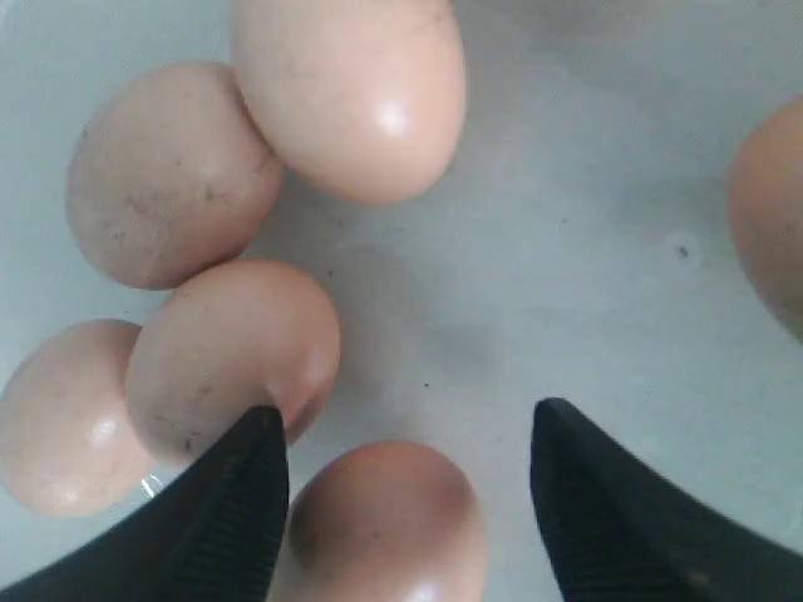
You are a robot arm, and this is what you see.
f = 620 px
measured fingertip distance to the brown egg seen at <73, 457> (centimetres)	8
